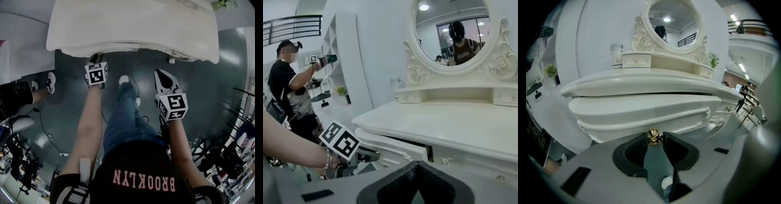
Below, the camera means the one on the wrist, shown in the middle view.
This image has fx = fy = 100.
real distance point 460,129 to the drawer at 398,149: 19.0 centimeters.
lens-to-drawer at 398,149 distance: 27.1 centimeters.
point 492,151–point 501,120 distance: 15.4 centimeters.
